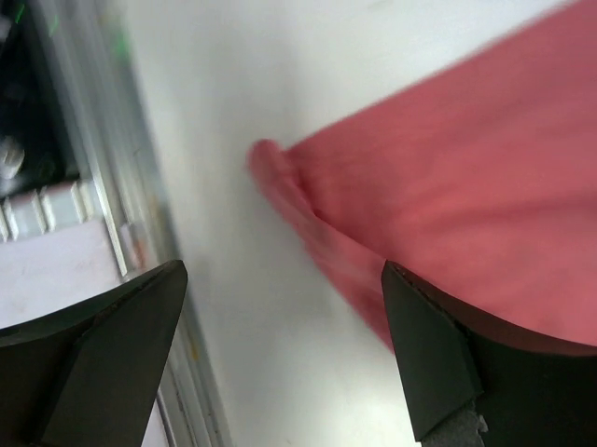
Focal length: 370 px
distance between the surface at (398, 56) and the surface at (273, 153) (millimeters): 76
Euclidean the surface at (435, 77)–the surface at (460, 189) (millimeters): 54
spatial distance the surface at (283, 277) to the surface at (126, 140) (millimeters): 119
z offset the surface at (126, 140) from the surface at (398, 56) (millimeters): 35
